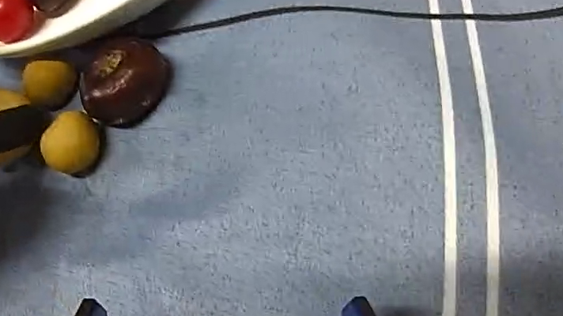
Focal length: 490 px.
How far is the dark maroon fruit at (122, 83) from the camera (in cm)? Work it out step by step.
Physical size ≈ 4.0 cm
Edge pixels: (98, 120), (150, 43)
Apparent size = √((150 - 98)² + (120 - 43)²) = 93 px
Distance from the camera = focal length × physical size / apparent size = 490 × 4.0 / 93 = 21.1 cm
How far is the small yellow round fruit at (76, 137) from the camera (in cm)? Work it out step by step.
Physical size ≈ 2.7 cm
Edge pixels: (53, 168), (91, 119)
Apparent size = √((91 - 53)² + (168 - 119)²) = 62 px
Distance from the camera = focal length × physical size / apparent size = 490 × 2.7 / 62 = 21.3 cm
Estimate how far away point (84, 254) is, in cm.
18.9
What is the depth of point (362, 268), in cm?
14.3
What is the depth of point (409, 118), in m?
0.153
